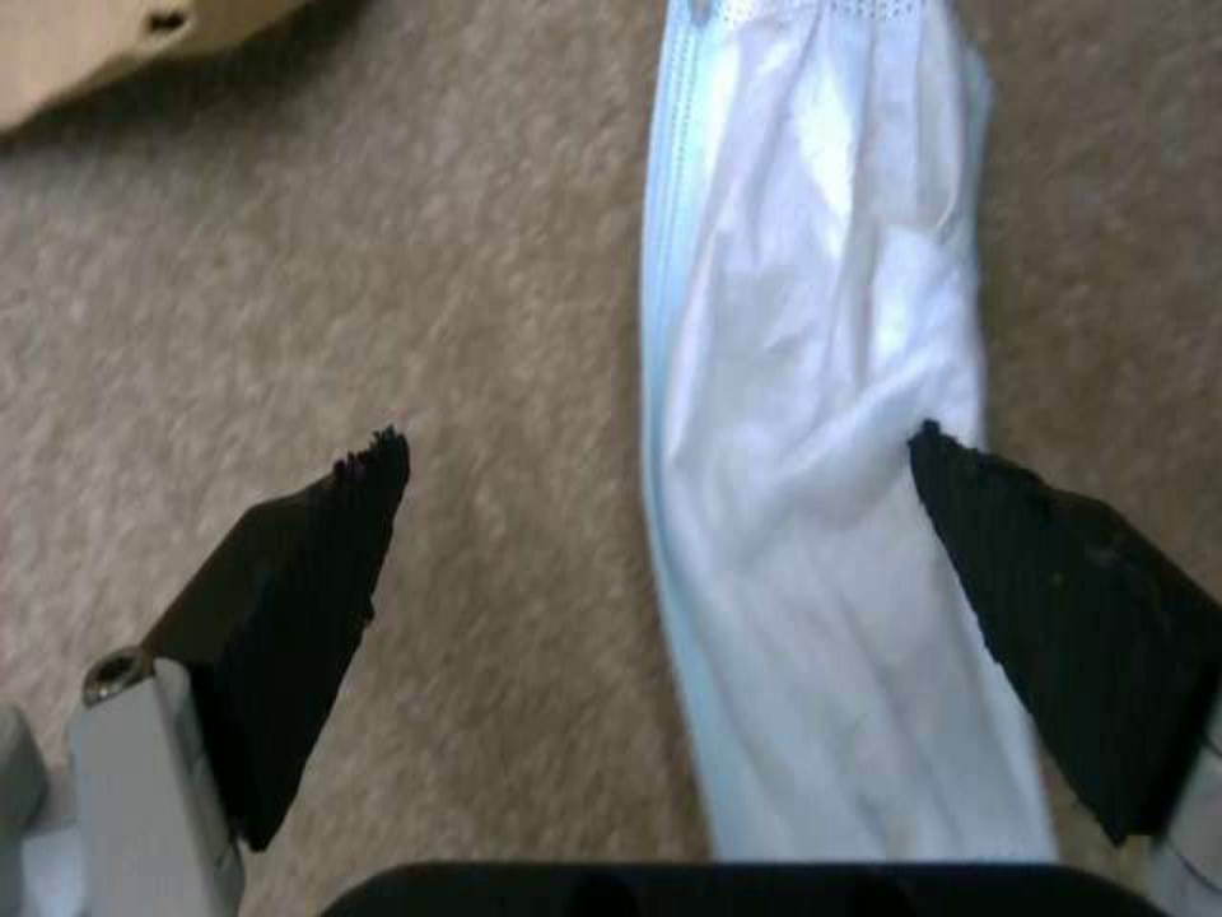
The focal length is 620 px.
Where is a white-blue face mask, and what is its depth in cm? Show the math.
Location: (859, 724)
Edge pixels: (643, 448), (981, 418)
Size in pixels = sqrt((981 - 643)^2 + (448 - 418)^2) = 339 px
Real size ≈ 6.7 cm
Depth = focal length * real size / size in pixels = 620 * 6.7 / 339 = 12.3 cm
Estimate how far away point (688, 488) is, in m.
0.125
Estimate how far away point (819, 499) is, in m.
0.122
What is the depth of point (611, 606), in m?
0.129
